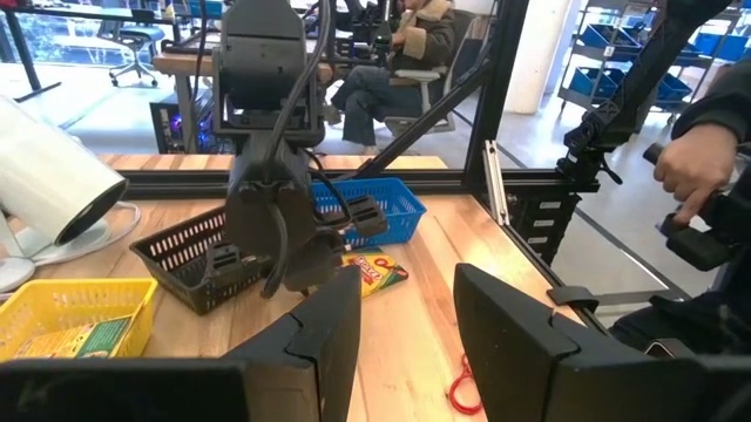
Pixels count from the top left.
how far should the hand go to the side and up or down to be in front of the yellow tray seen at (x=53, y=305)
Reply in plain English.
Needs 0.302 m to the left and 0.136 m down to point at the yellow tray.
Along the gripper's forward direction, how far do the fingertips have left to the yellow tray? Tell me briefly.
0.192 m in the pointing direction.
